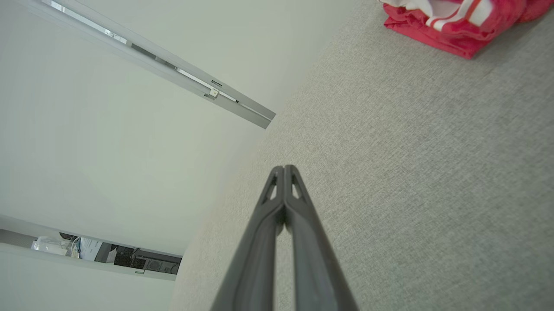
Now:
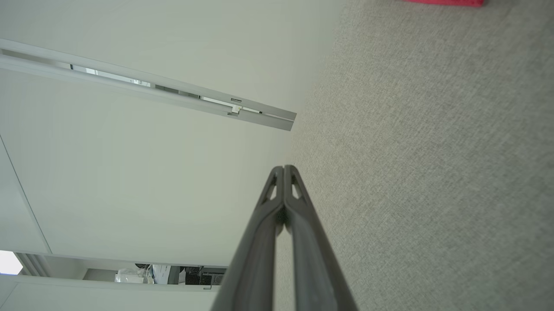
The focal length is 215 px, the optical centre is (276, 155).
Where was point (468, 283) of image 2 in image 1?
[410, 297]
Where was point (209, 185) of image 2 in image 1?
[167, 165]
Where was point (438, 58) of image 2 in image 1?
[423, 94]
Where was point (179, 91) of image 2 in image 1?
[156, 57]
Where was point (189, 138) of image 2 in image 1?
[156, 110]
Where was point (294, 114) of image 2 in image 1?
[273, 113]
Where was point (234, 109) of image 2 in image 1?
[212, 91]
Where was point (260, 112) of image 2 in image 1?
[237, 101]
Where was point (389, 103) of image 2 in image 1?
[371, 123]
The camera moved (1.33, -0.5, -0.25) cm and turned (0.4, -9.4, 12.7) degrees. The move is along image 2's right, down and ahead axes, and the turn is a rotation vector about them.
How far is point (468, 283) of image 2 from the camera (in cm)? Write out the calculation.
Match in image 1: (410, 297)
Lens distortion: too large to triangulate
Depth ≈ 11.7 cm
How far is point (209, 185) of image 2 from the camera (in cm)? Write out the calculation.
Match in image 1: (167, 165)
Lens distortion: small
Corrected for the turn = (167, 165) rotated by (-0.4, 9.4, -12.7) degrees = (213, 184)
Disparity in x = 213 − 209 = 4 px, too small to triangulate
Depth ≈ 92.6 cm
